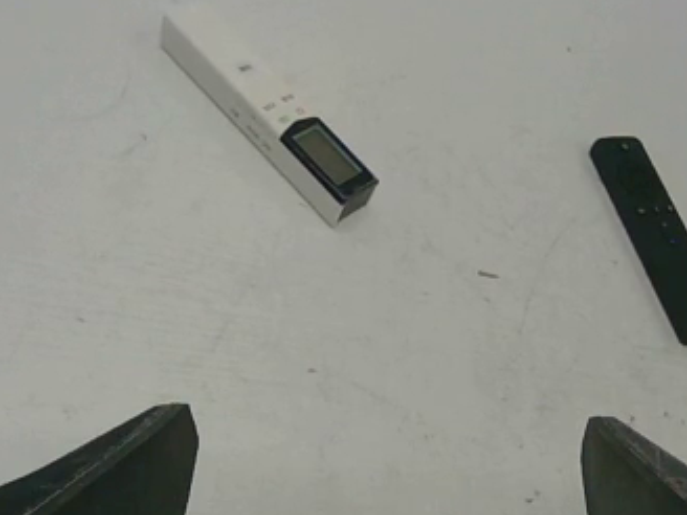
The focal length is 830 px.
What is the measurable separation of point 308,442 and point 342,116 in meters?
0.207

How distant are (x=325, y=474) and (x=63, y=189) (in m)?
0.191

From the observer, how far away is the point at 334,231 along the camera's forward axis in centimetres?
45.2

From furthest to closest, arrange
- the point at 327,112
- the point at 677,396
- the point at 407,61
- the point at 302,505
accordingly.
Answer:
the point at 407,61
the point at 327,112
the point at 677,396
the point at 302,505

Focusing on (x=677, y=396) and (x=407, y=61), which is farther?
(x=407, y=61)

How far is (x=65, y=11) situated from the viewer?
1.595 feet

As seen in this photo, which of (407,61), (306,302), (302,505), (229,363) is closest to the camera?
(302,505)

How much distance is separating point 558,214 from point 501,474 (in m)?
0.179

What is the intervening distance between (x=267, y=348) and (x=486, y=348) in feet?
0.390

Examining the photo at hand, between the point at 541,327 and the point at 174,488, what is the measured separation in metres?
0.343

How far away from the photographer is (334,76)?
51.5cm

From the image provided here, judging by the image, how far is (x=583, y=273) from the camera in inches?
19.05

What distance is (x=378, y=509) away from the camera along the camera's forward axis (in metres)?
0.372

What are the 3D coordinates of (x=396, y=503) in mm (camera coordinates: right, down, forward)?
(25, 115, 377)

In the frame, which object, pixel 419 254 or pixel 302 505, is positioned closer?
pixel 302 505

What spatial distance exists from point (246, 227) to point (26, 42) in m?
0.157

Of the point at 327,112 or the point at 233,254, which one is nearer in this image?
the point at 233,254

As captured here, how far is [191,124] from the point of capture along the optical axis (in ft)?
1.530

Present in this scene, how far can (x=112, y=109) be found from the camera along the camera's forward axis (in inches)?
18.02

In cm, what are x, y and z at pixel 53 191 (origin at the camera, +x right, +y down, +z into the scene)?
(-14.1, -3.1, 42.1)

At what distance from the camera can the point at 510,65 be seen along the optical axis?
56.7cm

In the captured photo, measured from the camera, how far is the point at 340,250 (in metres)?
0.447

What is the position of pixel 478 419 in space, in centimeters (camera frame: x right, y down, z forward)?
(6.9, 8.3, 41.2)
